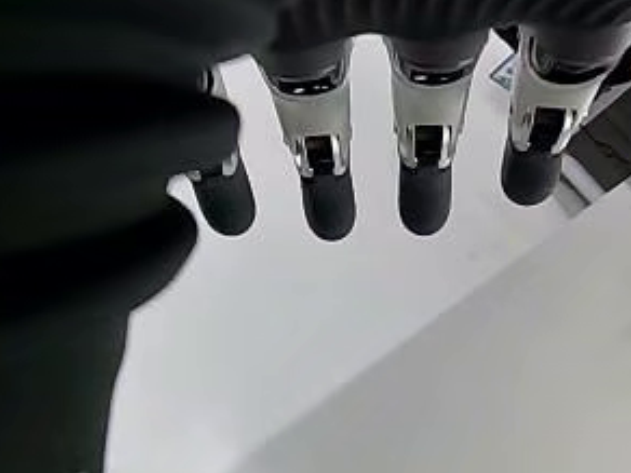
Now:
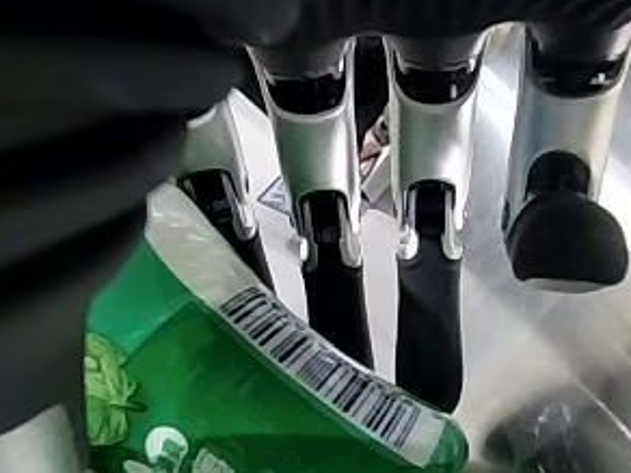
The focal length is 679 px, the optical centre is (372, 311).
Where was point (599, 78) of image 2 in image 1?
on the gripper
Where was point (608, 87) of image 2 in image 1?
on the gripper
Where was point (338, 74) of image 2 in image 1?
on the gripper
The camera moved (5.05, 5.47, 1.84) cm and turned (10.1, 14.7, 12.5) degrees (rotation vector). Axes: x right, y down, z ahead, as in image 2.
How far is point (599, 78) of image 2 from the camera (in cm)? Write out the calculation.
In image 1: it moves with the camera, so can't triangulate
Estimated depth ≈ 10.3 cm
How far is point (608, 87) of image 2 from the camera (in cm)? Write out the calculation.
In image 1: it moves with the camera, so can't triangulate
Estimated depth ≈ 10.5 cm
